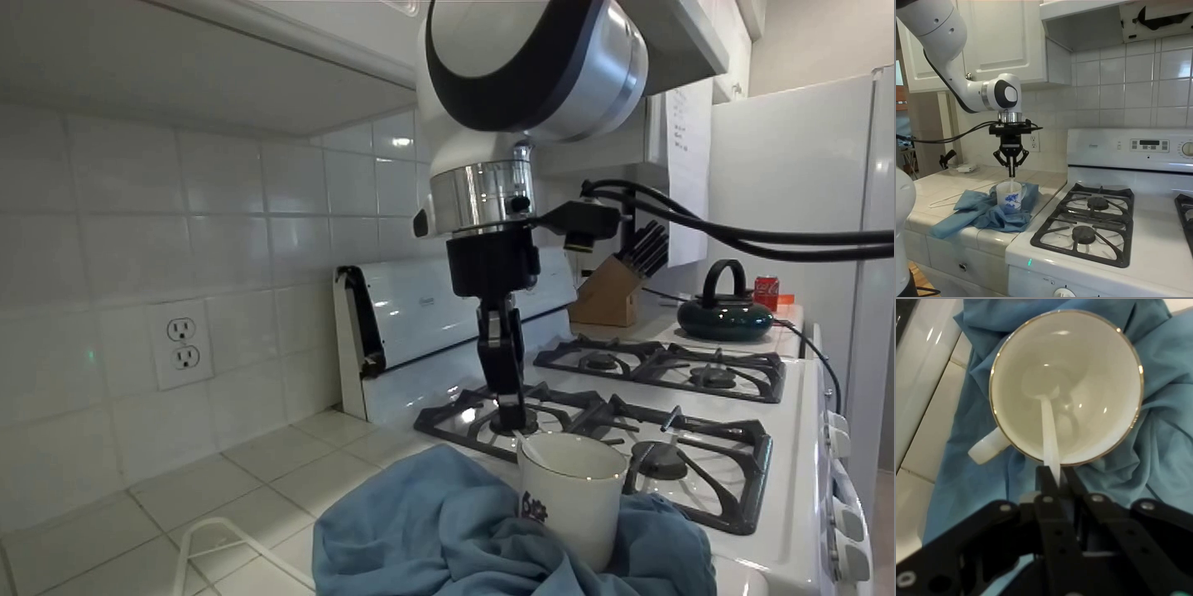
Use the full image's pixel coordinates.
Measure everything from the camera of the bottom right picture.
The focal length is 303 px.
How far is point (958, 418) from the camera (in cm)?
28.3
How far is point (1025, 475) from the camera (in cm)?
24.2
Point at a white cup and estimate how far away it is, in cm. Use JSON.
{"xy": [1100, 439], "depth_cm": 19.6}
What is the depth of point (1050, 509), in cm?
11.9
